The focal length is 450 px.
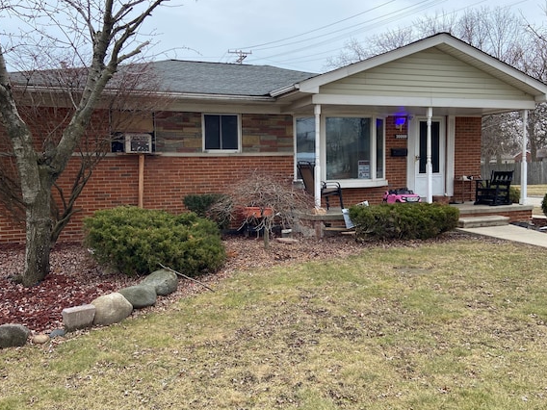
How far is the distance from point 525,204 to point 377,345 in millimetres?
8932

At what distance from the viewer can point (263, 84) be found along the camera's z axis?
1045 centimetres

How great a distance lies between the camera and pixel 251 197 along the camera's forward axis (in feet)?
24.4

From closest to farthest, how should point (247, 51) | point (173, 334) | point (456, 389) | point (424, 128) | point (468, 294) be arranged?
point (456, 389)
point (173, 334)
point (468, 294)
point (424, 128)
point (247, 51)

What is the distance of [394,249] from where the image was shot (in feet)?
25.0

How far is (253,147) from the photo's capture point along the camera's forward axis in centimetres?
996

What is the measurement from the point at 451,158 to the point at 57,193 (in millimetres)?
9380

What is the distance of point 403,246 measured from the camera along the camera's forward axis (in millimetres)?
7836

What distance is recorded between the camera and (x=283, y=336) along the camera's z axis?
4.02 metres

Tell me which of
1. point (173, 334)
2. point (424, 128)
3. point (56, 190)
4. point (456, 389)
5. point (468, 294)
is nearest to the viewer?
point (456, 389)

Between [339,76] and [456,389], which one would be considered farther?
[339,76]

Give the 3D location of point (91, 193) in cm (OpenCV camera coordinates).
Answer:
(-359, -22, 880)

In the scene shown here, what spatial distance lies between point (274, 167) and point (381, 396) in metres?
7.51

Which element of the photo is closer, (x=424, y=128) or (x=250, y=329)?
(x=250, y=329)

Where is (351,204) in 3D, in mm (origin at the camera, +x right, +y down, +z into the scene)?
(1836, -12, 10741)

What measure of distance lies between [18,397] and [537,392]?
11.3 ft

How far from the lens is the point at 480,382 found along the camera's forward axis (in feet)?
10.2

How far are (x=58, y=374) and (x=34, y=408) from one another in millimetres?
485

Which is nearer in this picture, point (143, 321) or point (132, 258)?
point (143, 321)

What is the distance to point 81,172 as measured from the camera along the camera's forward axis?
24.6 ft

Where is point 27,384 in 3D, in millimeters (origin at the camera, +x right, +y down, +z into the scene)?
(-1763, 1286, 3186)

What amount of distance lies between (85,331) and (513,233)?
26.5 feet

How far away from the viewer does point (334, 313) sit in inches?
181
